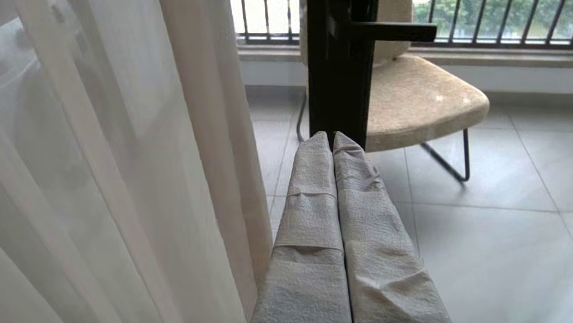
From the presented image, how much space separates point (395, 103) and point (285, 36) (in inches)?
40.84

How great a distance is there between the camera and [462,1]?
206.3 cm

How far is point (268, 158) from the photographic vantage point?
6.327 ft

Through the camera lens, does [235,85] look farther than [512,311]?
No

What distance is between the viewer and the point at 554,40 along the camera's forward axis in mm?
2077

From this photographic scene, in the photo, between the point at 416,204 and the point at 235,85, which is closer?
the point at 235,85

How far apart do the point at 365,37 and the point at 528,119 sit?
195.0 cm

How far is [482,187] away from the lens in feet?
5.663

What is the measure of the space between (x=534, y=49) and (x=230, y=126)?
2229 millimetres

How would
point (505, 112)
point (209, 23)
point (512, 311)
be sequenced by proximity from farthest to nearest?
point (505, 112), point (512, 311), point (209, 23)

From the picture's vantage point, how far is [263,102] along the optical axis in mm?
2291

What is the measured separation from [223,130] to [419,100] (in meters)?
1.308

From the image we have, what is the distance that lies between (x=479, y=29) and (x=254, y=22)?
1238mm

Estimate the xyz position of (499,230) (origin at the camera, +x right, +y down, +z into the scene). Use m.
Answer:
(0.843, 0.274, 1.549)

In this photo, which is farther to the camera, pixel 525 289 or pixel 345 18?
pixel 525 289

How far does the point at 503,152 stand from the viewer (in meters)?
1.869

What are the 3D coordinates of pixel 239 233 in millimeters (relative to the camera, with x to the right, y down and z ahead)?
(-58, 89, 492)

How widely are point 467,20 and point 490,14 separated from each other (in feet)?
0.365

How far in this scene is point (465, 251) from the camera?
58.45 inches

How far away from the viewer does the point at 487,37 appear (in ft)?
7.032

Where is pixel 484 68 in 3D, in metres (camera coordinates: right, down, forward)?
(1.060, -0.496, 2.123)

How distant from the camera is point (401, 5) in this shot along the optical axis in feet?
5.597

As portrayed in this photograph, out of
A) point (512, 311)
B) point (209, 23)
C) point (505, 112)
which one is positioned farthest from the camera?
point (505, 112)
